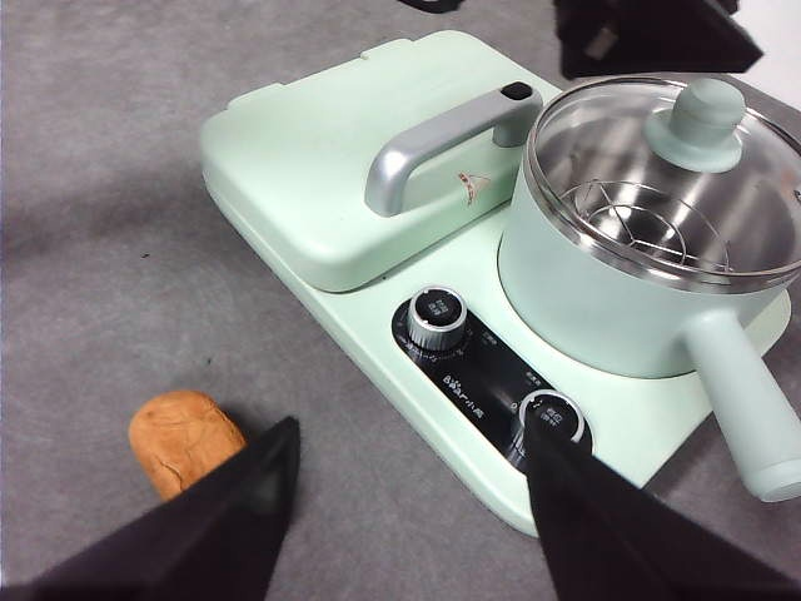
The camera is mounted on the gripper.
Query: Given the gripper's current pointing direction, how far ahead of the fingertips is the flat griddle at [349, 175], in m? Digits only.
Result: 0.262
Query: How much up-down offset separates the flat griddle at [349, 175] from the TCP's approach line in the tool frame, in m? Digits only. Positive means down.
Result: -0.015
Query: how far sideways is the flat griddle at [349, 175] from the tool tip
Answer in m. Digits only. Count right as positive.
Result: -0.039
